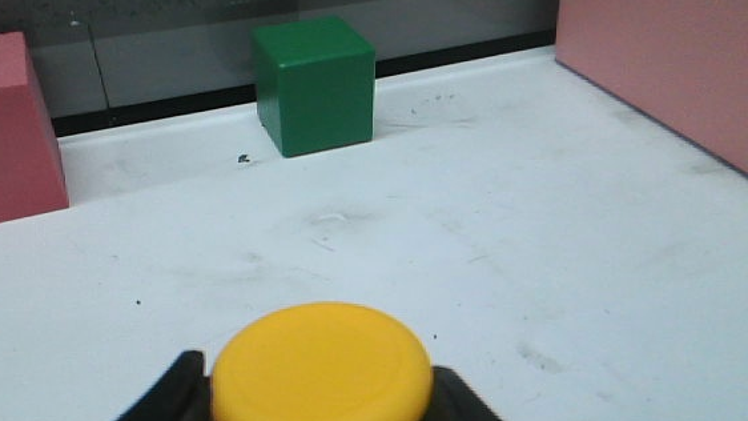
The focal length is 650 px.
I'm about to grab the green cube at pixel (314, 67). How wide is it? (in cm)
It's about 6.1 centimeters across.
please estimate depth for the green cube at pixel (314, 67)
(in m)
It's 0.298 meters away.
